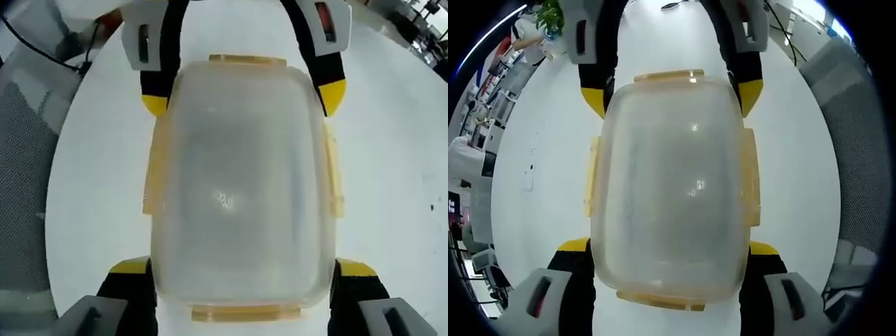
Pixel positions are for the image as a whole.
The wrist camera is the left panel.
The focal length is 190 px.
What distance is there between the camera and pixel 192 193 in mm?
107

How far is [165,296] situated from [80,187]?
0.17 m

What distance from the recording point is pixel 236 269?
0.301ft

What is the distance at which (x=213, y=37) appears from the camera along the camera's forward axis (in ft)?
0.80

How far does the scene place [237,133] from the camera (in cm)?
11.5

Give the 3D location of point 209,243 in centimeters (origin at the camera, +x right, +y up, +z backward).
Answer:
(-0.9, -4.1, -9.8)

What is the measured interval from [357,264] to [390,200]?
0.544 feet

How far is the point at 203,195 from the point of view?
10.6 centimetres

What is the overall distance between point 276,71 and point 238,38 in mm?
176

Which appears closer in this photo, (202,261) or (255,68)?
(202,261)

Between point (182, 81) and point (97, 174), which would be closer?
point (182, 81)

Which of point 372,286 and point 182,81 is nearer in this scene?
point 372,286

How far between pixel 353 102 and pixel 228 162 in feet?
0.73

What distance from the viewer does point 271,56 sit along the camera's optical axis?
23.0cm

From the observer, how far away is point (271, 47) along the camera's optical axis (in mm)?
236

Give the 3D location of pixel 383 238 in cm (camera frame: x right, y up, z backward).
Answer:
(19.1, -8.4, -15.3)

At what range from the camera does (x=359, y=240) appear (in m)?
0.15
